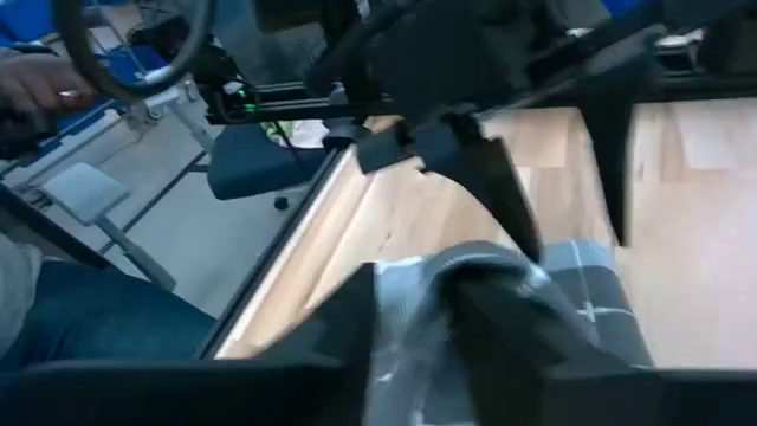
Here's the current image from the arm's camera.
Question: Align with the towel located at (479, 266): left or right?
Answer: Right

